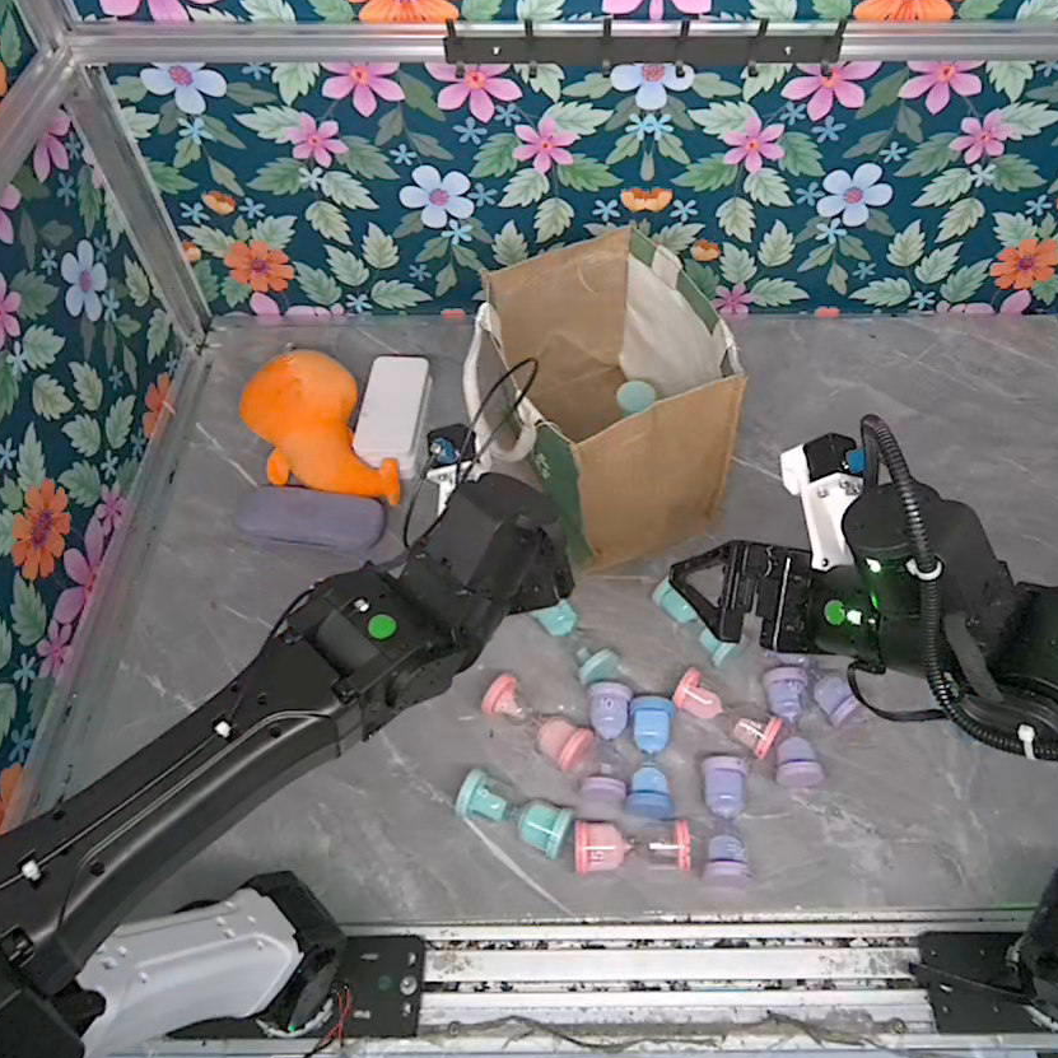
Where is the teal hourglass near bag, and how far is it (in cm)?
(597, 666), 89.4 cm
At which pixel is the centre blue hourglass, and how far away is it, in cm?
(651, 716), 87.7 cm
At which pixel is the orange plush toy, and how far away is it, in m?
(301, 404), 1.052 m
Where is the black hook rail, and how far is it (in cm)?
(763, 50), 93.4 cm
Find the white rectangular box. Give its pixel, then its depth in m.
(397, 392), 1.086 m
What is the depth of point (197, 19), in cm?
94.5
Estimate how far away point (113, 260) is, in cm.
109.4
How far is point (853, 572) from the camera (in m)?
0.600
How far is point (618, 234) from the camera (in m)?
0.991
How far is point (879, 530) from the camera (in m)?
0.513
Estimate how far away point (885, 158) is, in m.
1.085
